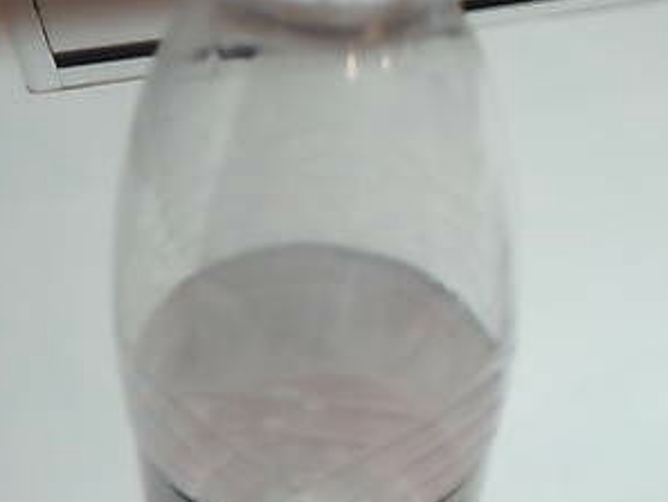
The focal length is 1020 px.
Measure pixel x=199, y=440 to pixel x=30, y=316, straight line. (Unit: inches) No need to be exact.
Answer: 9 in
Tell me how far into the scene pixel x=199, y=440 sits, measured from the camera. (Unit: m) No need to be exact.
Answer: 0.15 m
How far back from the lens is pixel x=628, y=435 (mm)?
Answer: 328 mm
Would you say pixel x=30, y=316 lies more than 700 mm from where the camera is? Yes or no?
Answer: no
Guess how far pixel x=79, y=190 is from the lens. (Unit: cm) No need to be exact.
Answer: 41 cm
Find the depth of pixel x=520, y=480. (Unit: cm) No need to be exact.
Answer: 31 cm
